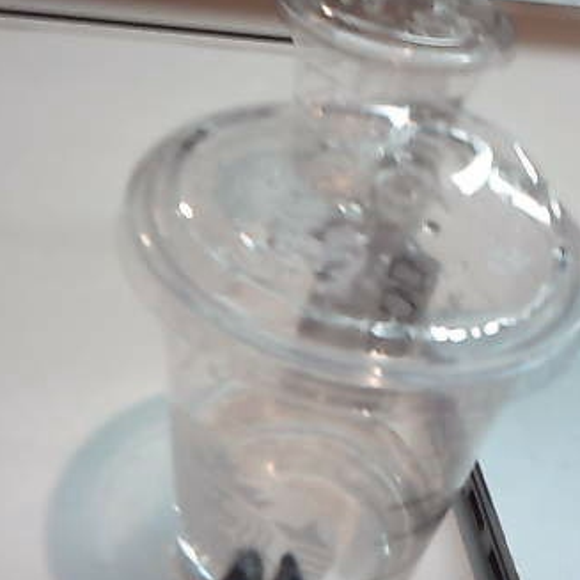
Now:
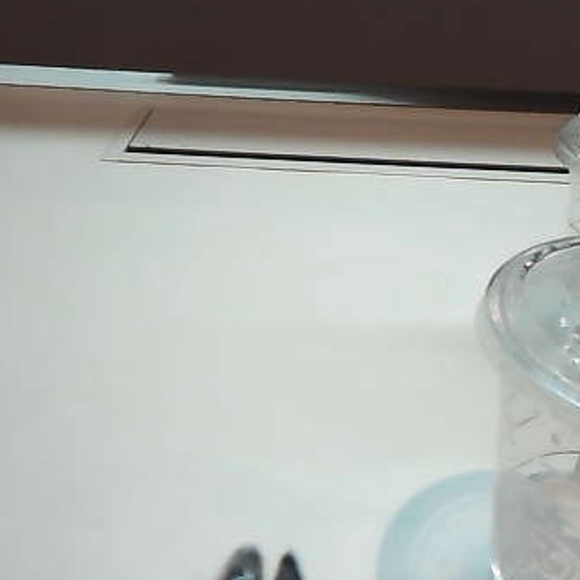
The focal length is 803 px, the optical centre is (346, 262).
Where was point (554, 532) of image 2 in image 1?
[227, 480]
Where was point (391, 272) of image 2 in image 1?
[99, 154]
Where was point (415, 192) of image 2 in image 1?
[137, 61]
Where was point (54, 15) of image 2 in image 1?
out of view
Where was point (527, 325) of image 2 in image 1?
[180, 223]
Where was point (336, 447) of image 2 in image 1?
[7, 372]
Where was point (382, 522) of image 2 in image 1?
[59, 459]
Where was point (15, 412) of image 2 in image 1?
out of view
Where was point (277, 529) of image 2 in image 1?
out of view
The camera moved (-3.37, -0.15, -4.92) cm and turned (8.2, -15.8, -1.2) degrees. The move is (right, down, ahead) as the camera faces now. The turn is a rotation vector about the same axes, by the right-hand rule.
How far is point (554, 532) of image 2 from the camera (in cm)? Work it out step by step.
In image 1: (227, 480)
Lens distortion: small
Without the rotation = (227, 480) rotated by (-8.2, 15.8, 1.2) degrees = (444, 609)
Disparity in x = 444 - 554 = -110 px
Pixels from centre = 444 - 346 = 98 px
Depth = (focal length * move right - pixels from centre * move ahead) / disparity = (803 * (-3.37) - 98 * (-4.92)) / (-110) = (-2706.11 - (-482.16)) / (-110) = -2223.95 / (-110) = 20.2 cm
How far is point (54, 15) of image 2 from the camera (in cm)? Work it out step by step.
In image 1: out of view, so can't triangulate
Depth ≈ 66.0 cm
